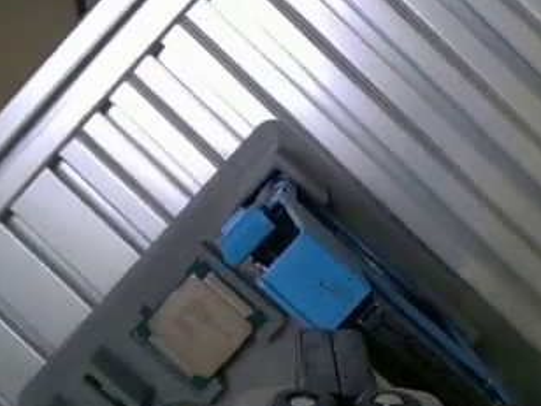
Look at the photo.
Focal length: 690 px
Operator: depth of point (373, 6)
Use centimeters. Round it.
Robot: About 34 centimeters from the camera.
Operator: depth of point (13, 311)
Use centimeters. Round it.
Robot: About 38 centimeters from the camera.
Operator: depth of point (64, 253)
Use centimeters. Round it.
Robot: About 37 centimeters from the camera.
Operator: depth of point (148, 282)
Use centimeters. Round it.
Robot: About 36 centimeters from the camera.
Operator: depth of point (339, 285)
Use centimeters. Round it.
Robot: About 20 centimeters from the camera.
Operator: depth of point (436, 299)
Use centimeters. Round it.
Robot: About 34 centimeters from the camera.
